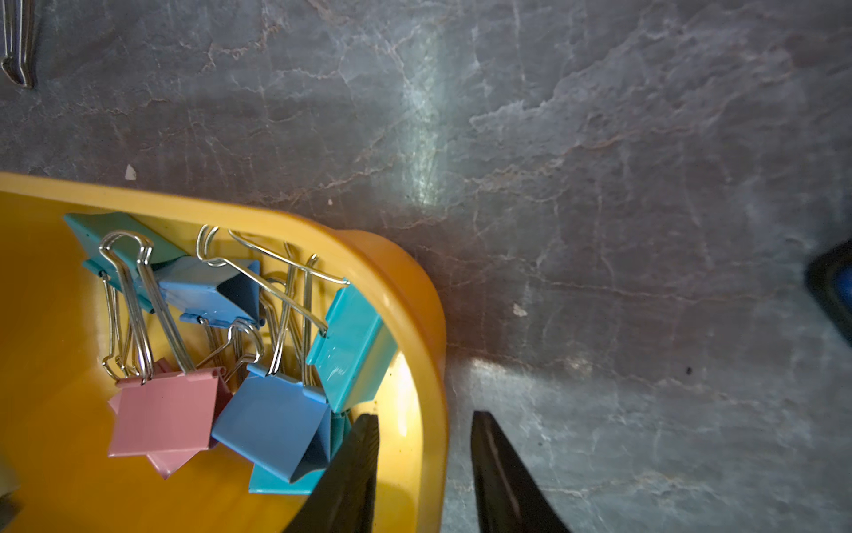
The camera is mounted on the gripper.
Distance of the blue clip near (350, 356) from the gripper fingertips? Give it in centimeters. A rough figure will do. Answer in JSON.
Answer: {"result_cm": 4}
